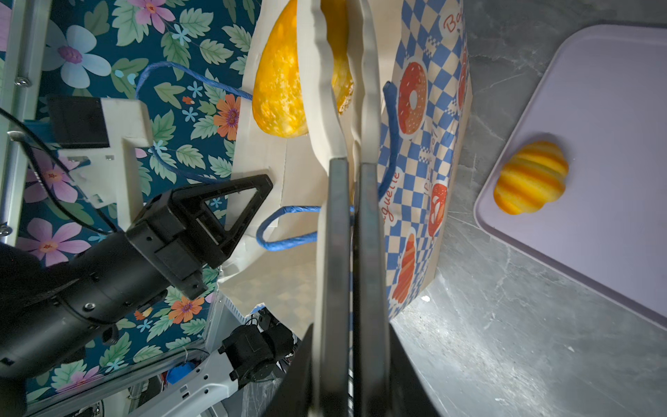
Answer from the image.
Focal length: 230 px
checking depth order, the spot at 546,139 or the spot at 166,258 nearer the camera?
The spot at 166,258.

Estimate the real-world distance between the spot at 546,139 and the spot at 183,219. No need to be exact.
418 mm.

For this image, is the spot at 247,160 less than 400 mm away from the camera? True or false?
True.

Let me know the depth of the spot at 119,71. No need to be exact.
419 mm.

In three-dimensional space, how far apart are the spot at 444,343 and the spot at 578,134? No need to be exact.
328 mm.

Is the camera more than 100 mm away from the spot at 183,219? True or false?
True.

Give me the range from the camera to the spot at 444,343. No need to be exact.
366 mm.

